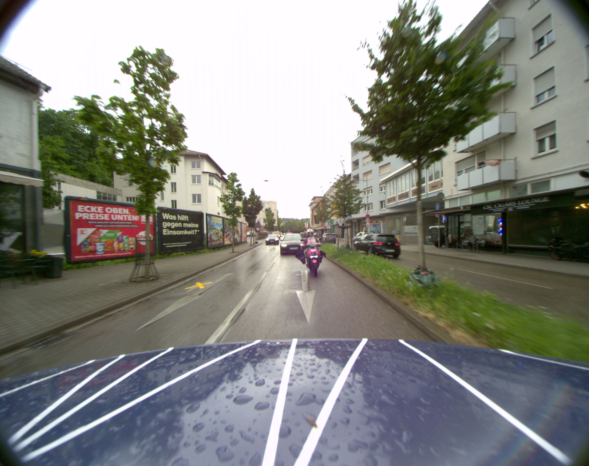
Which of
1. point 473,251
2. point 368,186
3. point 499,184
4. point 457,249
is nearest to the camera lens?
point 499,184

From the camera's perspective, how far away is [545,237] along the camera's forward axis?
1109cm

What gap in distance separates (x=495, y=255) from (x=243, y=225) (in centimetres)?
2519

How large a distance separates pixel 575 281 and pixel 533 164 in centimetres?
768

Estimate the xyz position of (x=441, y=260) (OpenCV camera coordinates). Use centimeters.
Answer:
(897, 152, 1274)

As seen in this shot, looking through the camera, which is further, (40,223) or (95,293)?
(40,223)

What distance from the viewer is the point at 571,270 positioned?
28.4ft

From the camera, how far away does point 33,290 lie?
6.14 metres

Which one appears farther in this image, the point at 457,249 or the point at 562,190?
the point at 457,249

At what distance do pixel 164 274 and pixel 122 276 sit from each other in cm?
143

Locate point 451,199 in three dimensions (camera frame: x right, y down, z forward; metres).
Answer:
(13.01, -2.98, 17.29)

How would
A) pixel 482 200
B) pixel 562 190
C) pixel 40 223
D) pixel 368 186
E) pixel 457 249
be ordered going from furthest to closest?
1. pixel 368 186
2. pixel 457 249
3. pixel 482 200
4. pixel 562 190
5. pixel 40 223

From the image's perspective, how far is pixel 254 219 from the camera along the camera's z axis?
82.4ft

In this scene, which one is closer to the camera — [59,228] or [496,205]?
[59,228]

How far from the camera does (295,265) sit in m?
10.5

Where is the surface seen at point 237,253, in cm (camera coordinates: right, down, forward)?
(-476, 152, 1700)

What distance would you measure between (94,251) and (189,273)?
15.2 feet

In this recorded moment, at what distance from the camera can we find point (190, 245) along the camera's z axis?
14454 mm

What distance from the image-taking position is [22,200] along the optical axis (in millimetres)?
7362

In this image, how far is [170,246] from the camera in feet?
42.5

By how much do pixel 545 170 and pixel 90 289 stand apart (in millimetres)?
20714

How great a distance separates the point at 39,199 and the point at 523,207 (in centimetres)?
2098

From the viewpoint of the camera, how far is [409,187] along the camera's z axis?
2409 cm
